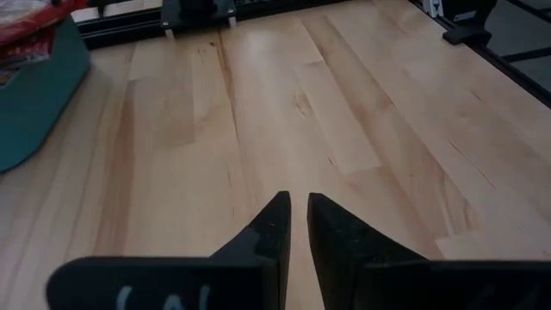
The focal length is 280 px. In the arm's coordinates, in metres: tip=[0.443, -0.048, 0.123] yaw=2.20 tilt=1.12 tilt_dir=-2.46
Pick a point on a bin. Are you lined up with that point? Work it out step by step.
Bin: pixel (35, 95)
Spot straight below the gripper: (310, 303)
Error right in the picture ≈ -0.291 m
Error up in the picture ≈ 0.203 m
Picture right, in the arm's axes = (cos(yaw), sin(yaw)) = (cos(2.20), sin(2.20)) = (-0.589, 0.808)
Picture up, in the arm's axes = (-sin(yaw), cos(yaw)) = (-0.808, -0.589)
Move = error right * picture right + error up * picture up = -0.291 * (-0.589, 0.808) + 0.203 * (-0.808, -0.589) = (0.007, -0.355) m
Goal = tip + move = (0.443, -0.048) + (0.007, -0.355) = (0.450, -0.403) m
Length of the move = sqrt(0.007^2 + (-0.355)^2) = 0.355 m
Lined up (within 0.02 m)? 0.355 >= 0.02, so no
